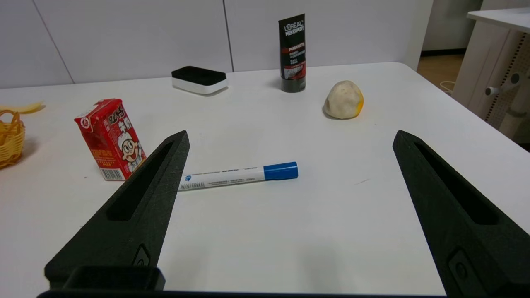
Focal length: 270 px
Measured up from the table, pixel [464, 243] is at 6.6 in.
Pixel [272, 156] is 0.0 in above the table.
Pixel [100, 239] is 7.0 in above the table.
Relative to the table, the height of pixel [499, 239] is 6.8 in.
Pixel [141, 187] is 6.8 in above the table.
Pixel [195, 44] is 2.6 in above the table.
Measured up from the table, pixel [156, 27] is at 4.2 in.
